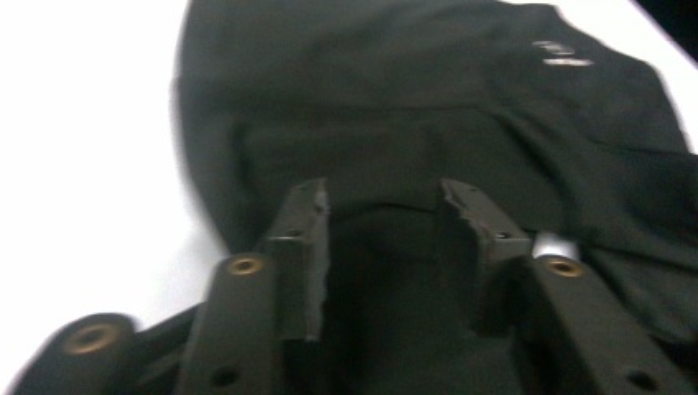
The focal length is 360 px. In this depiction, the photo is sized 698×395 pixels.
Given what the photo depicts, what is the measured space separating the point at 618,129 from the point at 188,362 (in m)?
0.32

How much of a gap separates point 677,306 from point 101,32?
13.83 inches

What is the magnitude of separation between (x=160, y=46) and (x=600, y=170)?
28.3 cm

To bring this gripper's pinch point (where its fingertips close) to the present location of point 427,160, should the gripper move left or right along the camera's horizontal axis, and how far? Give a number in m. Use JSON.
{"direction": "right", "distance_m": 0.037}

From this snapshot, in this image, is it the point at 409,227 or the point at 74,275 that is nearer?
the point at 74,275

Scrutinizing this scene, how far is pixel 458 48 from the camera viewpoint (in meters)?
0.26

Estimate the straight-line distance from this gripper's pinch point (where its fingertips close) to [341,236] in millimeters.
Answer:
75

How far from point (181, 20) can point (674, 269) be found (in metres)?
0.33

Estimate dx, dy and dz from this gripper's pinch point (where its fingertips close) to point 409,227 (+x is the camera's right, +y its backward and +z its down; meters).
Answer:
(0.023, -0.081, 0.009)

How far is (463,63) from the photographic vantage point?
0.847 ft

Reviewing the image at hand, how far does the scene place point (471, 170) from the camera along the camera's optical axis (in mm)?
221

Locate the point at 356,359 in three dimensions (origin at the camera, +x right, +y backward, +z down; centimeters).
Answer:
(0.3, -16.6, 7.5)

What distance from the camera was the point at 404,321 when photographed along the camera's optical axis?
0.18 m

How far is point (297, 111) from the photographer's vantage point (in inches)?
8.03

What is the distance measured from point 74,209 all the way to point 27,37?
3.78 inches

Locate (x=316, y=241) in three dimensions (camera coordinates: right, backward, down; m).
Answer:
(-0.007, -0.083, 0.010)

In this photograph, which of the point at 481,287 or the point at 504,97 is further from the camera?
the point at 504,97

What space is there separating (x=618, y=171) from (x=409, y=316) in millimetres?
188

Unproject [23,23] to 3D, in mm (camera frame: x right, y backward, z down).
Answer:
(-156, -171, -84)

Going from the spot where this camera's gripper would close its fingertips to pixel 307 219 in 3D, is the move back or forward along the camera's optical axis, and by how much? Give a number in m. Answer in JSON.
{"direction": "back", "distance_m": 0.030}

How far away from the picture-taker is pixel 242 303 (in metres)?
0.06

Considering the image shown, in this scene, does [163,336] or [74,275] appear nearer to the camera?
[163,336]

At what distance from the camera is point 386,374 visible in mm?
165

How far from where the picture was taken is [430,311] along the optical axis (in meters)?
0.18

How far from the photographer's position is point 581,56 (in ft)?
0.98

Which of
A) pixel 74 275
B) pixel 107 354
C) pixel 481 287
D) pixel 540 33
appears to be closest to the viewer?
pixel 107 354

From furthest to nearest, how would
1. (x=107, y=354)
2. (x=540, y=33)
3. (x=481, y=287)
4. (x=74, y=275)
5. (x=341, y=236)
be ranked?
1. (x=540, y=33)
2. (x=341, y=236)
3. (x=74, y=275)
4. (x=481, y=287)
5. (x=107, y=354)
